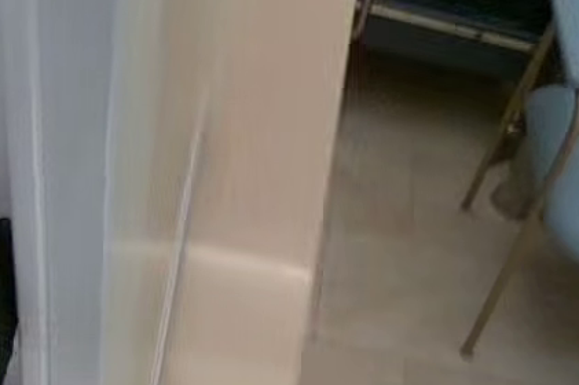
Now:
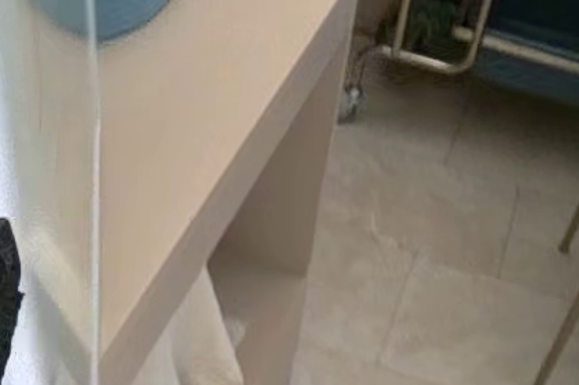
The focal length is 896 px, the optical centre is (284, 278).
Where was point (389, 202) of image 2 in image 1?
hidden
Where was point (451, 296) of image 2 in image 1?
[373, 262]
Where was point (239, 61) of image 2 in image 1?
[295, 12]
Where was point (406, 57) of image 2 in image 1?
hidden
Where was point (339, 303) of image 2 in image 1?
hidden
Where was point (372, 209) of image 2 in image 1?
hidden
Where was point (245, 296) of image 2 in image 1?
hidden
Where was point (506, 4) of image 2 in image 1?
out of view
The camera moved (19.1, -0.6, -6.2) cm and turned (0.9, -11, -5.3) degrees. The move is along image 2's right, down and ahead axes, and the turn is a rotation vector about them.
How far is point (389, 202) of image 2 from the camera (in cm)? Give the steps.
Match in image 1: hidden, so can't triangulate
Estimated depth ≈ 204.2 cm
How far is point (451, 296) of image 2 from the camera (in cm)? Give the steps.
Match in image 1: (373, 262)
Lens distortion: small
Without the rotation = (373, 262) rotated by (-0.9, 11, 5.3) degrees = (553, 293)
Shift in x = 553 − 451 = 102 px
Pixels from centre = 553 − 284 = 269 px
Depth = (focal length × move right − pixels from centre × move ahead) ÷ shift = (896 × 19.1 − 269 × (-6.2)) ÷ 102 = (17113.6 − (-1667.8)) ÷ 102 = 18781.4 ÷ 102 = 184.1 cm
